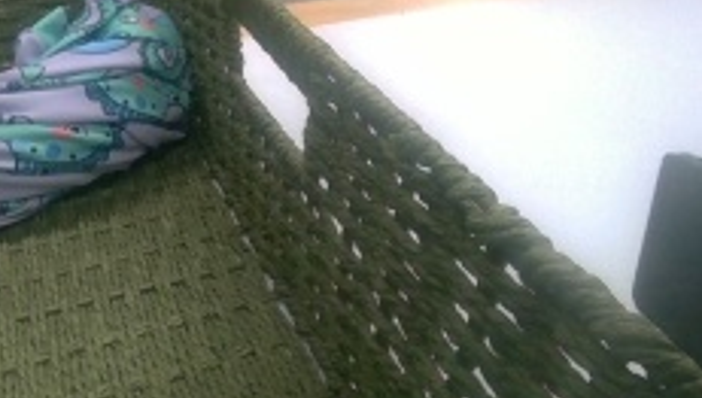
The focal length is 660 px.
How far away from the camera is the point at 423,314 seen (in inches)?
6.65

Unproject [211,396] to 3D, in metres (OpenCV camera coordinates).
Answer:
(-0.049, 0.069, 0.229)

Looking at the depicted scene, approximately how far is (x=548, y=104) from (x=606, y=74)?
6.7 centimetres

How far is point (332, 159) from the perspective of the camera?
0.20m

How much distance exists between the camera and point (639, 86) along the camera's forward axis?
0.46 meters

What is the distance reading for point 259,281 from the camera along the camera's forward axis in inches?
10.83

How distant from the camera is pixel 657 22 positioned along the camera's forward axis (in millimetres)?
547

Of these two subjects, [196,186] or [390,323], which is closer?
[390,323]

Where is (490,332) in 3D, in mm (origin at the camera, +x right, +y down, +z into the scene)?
(28, 28, 148)

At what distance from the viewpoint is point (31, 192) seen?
0.904 feet

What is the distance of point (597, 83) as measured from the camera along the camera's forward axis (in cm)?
45.7

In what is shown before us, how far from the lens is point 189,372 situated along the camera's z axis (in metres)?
0.24

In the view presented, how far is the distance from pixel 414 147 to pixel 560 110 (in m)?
0.29

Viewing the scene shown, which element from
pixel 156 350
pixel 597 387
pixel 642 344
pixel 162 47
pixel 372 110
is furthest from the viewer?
pixel 162 47

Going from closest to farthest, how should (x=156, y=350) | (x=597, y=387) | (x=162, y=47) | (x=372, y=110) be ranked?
(x=597, y=387)
(x=372, y=110)
(x=156, y=350)
(x=162, y=47)

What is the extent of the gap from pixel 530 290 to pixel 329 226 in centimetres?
9.0

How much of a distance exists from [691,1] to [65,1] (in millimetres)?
502

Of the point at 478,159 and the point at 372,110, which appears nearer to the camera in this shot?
the point at 372,110

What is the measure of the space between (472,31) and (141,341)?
0.37 metres

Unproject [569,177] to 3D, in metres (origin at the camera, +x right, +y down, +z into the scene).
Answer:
(0.111, -0.012, 0.365)

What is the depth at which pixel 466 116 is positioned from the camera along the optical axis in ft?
1.34

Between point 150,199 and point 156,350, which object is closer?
point 156,350

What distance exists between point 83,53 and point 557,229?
233 millimetres
